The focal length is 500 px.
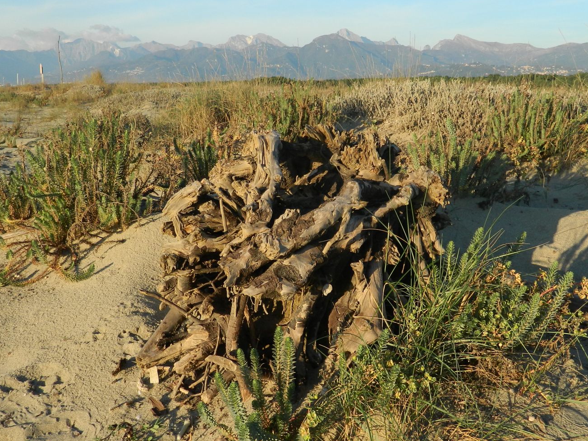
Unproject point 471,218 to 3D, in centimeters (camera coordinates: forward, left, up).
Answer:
(455, -164, 2)

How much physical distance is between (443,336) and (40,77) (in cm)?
2724

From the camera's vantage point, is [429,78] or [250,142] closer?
[250,142]

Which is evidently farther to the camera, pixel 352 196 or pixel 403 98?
pixel 403 98

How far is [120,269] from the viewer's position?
12.1 feet

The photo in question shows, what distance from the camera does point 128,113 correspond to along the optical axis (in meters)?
10.5

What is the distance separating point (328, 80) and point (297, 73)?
3304 millimetres

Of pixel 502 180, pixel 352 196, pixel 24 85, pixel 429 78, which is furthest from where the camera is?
pixel 24 85

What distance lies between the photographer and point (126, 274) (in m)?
3.62

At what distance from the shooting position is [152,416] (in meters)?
2.58

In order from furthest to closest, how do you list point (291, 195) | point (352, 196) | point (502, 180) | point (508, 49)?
point (508, 49) > point (502, 180) > point (291, 195) > point (352, 196)

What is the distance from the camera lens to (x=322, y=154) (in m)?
3.84

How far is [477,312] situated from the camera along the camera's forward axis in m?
2.66

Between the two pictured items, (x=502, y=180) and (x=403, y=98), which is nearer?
(x=502, y=180)

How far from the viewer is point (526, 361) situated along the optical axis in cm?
259

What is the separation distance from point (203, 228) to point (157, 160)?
2.45m

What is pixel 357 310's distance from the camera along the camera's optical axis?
8.70ft

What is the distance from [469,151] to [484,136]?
122 centimetres

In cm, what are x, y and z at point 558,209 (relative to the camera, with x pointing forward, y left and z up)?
(482, -260, 11)

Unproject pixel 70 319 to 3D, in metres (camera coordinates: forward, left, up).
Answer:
(3.30, 1.44, -0.64)

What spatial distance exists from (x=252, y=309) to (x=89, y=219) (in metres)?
2.01

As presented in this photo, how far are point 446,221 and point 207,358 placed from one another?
1.83 m

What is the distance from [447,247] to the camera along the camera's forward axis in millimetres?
2914
